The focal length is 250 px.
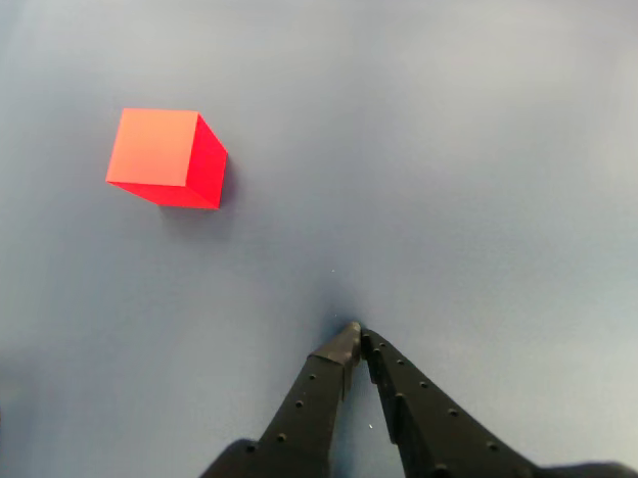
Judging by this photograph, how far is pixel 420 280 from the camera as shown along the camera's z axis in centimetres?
14.2

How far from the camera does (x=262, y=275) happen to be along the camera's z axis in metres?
0.144

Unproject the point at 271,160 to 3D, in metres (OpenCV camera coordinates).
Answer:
(-0.030, -0.048, 0.154)

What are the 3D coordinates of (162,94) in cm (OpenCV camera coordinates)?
(-10.5, -9.7, 16.4)

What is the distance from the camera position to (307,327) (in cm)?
13.9

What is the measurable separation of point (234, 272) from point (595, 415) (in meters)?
0.205

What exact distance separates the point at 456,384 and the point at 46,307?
0.236 metres

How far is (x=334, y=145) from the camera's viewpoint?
156 millimetres

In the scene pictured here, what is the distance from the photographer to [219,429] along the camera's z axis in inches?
5.18

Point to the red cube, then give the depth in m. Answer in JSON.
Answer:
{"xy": [167, 157], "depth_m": 0.119}

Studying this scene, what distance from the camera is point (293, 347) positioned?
0.137 meters

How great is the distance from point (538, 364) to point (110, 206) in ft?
0.850

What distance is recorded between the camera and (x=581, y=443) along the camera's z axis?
12.8cm

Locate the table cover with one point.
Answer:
[484,176]

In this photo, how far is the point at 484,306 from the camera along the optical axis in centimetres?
13.9

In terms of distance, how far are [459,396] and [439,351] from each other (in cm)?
2.4
